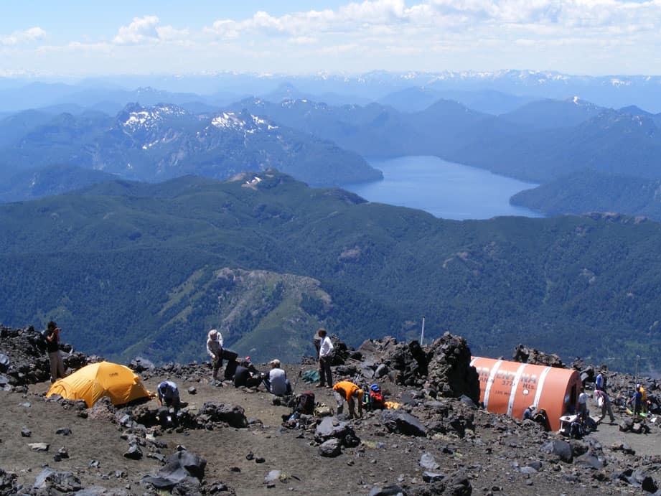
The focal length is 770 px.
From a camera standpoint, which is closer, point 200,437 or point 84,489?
point 84,489

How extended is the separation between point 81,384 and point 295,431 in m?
7.72

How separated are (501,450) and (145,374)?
1593 centimetres

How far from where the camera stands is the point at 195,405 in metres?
27.7

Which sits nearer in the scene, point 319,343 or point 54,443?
point 54,443

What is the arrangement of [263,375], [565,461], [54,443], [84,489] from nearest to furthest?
[84,489]
[54,443]
[565,461]
[263,375]

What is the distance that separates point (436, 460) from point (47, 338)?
48.7 ft

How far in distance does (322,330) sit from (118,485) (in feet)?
44.0

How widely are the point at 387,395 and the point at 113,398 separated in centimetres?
1083

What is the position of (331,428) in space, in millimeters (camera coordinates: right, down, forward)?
(22, 5559, 23546)

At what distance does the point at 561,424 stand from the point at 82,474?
21993 mm

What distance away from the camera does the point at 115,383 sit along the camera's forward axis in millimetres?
26706

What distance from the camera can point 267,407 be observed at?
27.7m

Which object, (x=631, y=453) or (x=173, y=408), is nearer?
(x=173, y=408)

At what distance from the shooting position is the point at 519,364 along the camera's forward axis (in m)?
37.5

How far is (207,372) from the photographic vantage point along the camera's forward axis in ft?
112

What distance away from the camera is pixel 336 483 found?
66.9 ft

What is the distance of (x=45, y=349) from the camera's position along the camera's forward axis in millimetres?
32818

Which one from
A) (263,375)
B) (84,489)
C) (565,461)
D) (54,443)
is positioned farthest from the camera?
(263,375)

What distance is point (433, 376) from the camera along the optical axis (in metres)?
34.2

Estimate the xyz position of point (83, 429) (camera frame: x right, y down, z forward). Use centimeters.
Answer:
(-718, 528, 2230)

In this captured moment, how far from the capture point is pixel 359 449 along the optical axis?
22.6m

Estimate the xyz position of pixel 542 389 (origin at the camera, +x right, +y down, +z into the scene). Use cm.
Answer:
(978, 651, 3528)
